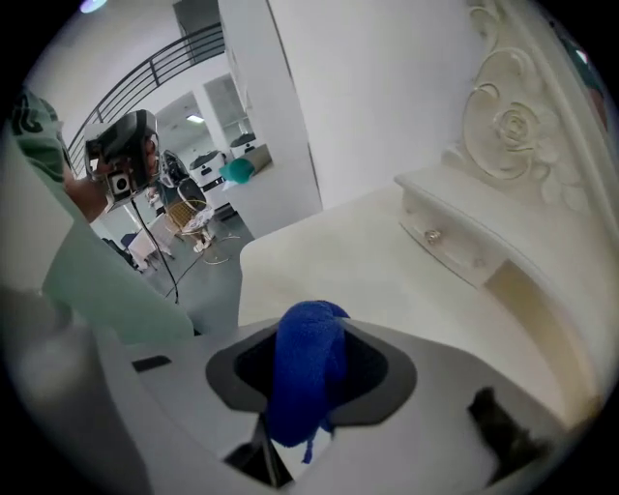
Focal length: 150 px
The depth of the point at <325, 247> is 249mm.
The point at <416, 206> is at a depth of 186mm.
The point at <220, 270> sits 1432mm from the camera.
Seen from the camera, the point at <433, 309> lies at a depth of 137mm.
The estimated distance from the point at <433, 309> to the point at <220, 270> is 1733mm.
